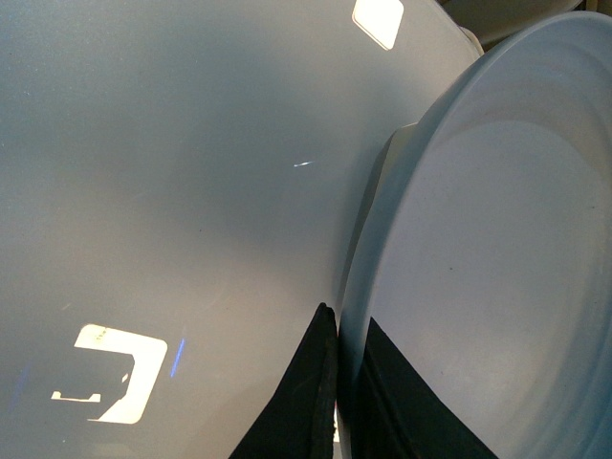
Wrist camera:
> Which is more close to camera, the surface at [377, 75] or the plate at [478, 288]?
The plate at [478, 288]
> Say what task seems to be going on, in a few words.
Gripping or moving a plate.
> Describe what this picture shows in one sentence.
A dark gripper is at the rim of a pale, round plate-like dish tilted over a smooth grey surface with bright light reflections.
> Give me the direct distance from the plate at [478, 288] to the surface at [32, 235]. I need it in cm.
28.0 centimeters
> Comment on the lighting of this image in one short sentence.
The lighting is dim overall, with bright reflections glaring off the glossy surface.
